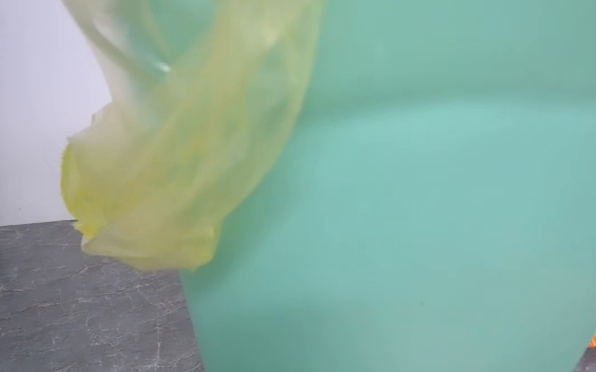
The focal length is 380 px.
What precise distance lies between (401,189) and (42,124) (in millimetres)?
507

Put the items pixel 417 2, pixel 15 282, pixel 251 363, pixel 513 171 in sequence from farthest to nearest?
pixel 15 282 > pixel 251 363 > pixel 513 171 > pixel 417 2

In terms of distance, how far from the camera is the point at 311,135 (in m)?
0.076

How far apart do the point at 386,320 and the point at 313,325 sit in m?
0.022

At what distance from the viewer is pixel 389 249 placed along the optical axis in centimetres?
9.6

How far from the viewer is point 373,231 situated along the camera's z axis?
0.092 m

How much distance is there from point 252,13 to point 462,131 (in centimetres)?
4.8

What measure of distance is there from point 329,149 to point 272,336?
0.196 ft

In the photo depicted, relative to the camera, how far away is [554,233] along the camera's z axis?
0.105m

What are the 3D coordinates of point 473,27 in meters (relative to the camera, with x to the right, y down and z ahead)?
(0.032, -0.027, 0.072)

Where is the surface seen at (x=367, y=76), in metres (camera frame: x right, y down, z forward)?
(0.013, -0.018, 0.072)

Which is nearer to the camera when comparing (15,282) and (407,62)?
(407,62)

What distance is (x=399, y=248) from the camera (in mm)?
96

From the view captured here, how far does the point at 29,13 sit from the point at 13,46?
0.129ft

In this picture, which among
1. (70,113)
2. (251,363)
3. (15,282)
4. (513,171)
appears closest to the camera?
(513,171)

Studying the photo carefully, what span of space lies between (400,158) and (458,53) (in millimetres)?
22

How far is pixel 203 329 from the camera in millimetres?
123

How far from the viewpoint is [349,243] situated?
0.305 ft

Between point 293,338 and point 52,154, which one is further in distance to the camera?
point 52,154

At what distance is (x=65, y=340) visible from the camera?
0.297m

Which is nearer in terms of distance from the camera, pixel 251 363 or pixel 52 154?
pixel 251 363

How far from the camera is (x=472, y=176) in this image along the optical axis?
89 millimetres

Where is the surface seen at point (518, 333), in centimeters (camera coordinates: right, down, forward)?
(7.9, 4.9, 12.7)
